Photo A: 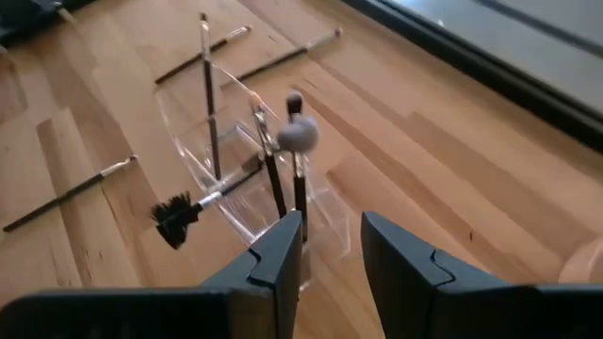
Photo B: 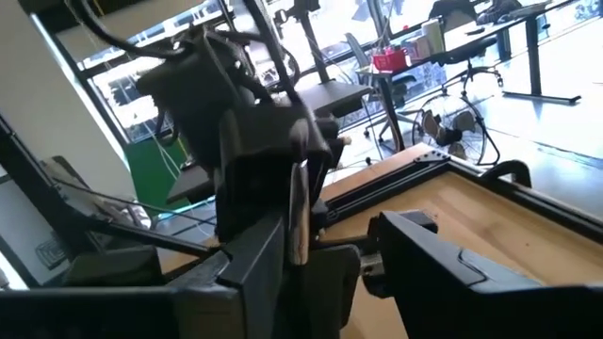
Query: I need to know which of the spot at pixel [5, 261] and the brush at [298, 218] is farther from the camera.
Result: spot at pixel [5, 261]
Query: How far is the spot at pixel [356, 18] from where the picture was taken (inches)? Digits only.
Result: 127.8
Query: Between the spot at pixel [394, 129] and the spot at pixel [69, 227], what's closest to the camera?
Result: spot at pixel [69, 227]
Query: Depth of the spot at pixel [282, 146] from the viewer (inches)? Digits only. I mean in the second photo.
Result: 5.5
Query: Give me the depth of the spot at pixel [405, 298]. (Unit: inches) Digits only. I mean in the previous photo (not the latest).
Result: 2.8
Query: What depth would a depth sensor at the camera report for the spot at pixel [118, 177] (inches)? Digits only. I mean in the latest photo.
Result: 126.1
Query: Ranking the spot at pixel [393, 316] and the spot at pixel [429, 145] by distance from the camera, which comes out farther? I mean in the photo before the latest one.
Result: spot at pixel [429, 145]
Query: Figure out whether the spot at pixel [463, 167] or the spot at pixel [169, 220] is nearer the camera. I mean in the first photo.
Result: spot at pixel [169, 220]
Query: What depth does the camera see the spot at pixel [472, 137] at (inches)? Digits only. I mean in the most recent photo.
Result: 85.8
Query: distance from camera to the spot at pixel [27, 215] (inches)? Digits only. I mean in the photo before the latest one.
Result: 12.0
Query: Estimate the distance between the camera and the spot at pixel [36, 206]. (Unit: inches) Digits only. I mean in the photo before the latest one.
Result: 12.3
